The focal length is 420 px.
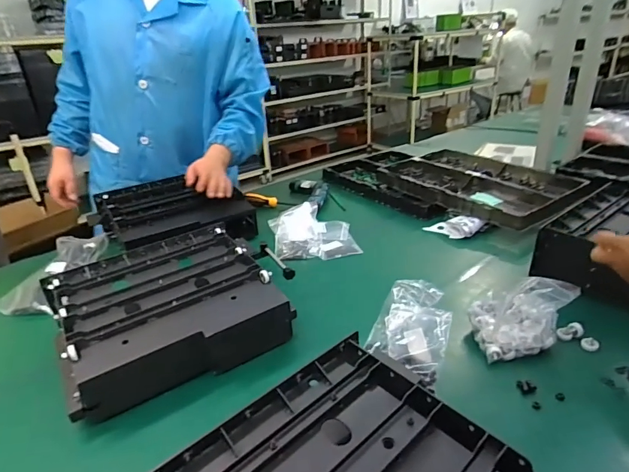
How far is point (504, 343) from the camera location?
24.78 inches

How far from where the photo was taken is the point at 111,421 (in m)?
0.60

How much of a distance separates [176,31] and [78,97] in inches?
15.53

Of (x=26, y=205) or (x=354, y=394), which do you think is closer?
(x=354, y=394)

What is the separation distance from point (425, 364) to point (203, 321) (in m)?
0.34

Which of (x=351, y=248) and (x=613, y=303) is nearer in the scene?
(x=613, y=303)

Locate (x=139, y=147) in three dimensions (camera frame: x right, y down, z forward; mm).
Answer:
(-494, -251, 1173)

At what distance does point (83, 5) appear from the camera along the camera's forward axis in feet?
3.45

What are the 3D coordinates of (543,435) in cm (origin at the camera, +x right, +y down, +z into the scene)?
(30.4, 26.5, 55.4)

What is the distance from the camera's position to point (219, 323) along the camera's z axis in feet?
2.08

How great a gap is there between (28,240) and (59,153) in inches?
38.86

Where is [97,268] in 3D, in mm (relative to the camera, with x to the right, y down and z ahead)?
(-407, 61, 782)

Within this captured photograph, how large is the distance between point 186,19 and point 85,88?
1.287 feet

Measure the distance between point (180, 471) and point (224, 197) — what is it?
725mm

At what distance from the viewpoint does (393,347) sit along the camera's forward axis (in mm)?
646

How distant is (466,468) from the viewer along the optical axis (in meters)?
0.39

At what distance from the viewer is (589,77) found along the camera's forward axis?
1241 millimetres

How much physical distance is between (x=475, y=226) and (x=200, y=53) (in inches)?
33.07

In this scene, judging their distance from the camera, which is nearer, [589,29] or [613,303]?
[613,303]

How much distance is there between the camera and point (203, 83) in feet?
3.78

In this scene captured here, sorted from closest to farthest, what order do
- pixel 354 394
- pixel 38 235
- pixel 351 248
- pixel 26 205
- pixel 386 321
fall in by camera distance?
pixel 354 394
pixel 386 321
pixel 351 248
pixel 38 235
pixel 26 205

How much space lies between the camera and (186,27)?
106.2cm

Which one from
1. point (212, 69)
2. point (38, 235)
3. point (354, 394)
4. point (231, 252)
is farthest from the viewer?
point (38, 235)
